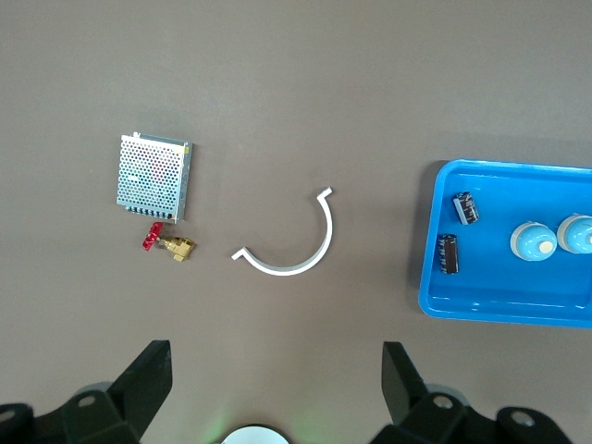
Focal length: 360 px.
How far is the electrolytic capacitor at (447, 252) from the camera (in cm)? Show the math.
Physical size ≈ 6.5 cm
Opposite edges: (447, 234), (448, 273)
Apparent size = √((448 - 447)² + (273 - 234)²) = 39 px
Distance from the camera = focal length · physical size / apparent size = 360 · 6.5 / 39 = 60.0 cm
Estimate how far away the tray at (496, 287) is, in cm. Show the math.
Physical size ≈ 26.4 cm
Opposite edges: (504, 321), (515, 162)
Apparent size = √((515 - 504)² + (321 - 162)²) = 159 px
Distance from the camera = focal length · physical size / apparent size = 360 · 26.4 / 159 = 59.8 cm
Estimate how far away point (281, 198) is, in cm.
59.6
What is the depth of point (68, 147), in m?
0.59
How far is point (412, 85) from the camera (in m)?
0.55
